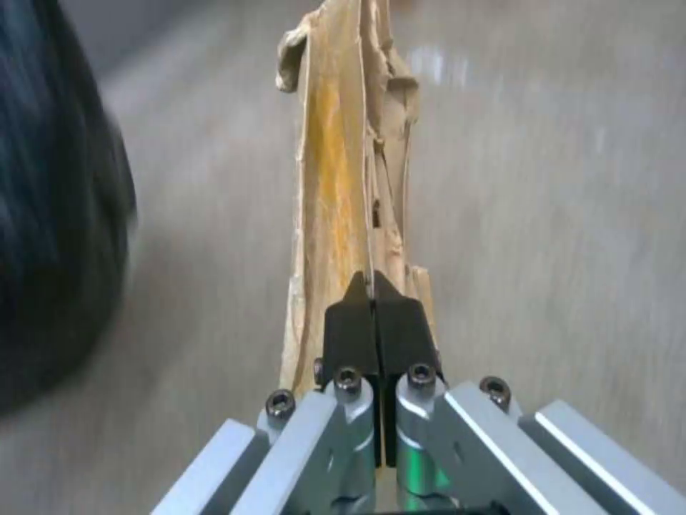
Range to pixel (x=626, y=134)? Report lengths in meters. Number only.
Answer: 0.52
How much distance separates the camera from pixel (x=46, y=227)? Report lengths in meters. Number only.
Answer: 0.17
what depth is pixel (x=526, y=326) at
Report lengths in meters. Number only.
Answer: 0.38
